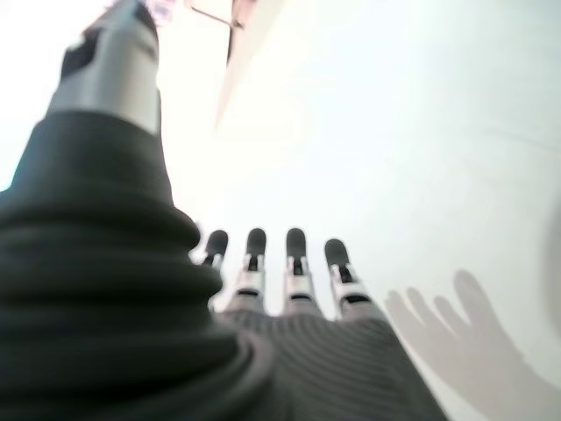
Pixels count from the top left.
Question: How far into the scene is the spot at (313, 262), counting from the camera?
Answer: Close to 17.2 inches.

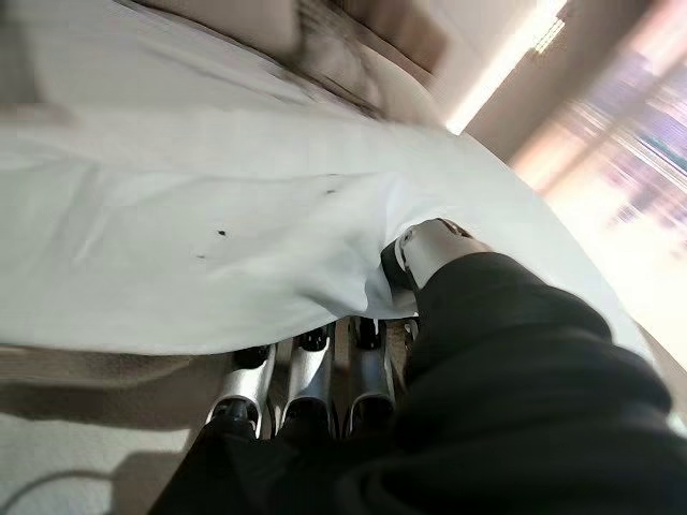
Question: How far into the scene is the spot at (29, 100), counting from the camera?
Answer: Close to 14.5 inches.

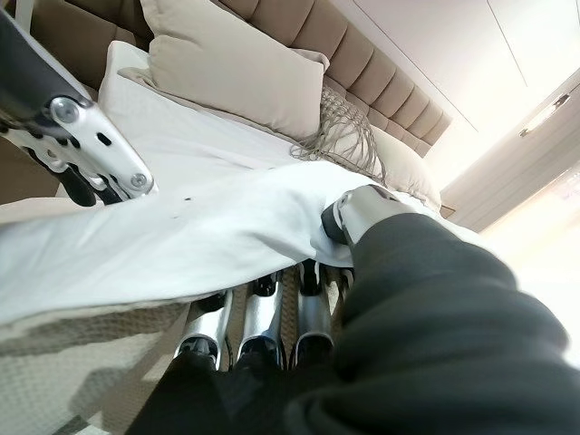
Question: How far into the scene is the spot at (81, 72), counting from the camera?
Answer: Close to 30.9 inches.

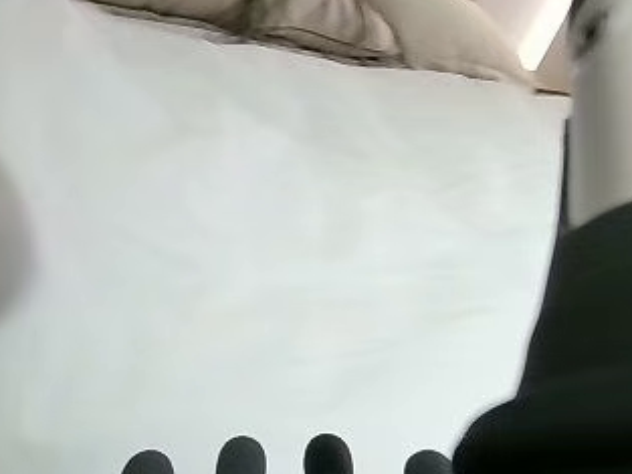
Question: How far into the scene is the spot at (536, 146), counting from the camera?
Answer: Close to 32.8 inches.

